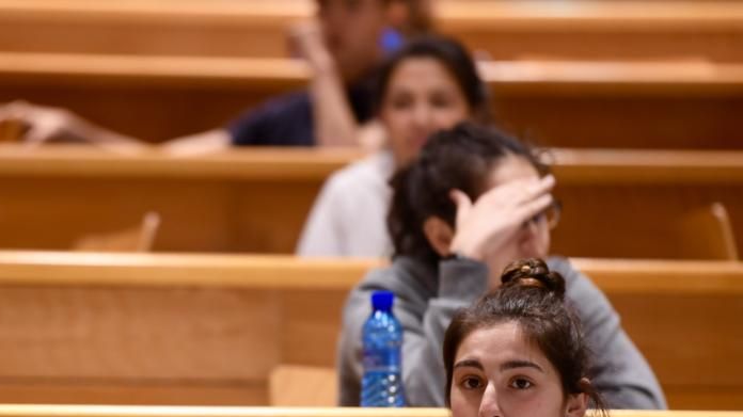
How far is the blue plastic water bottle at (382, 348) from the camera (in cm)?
785.1
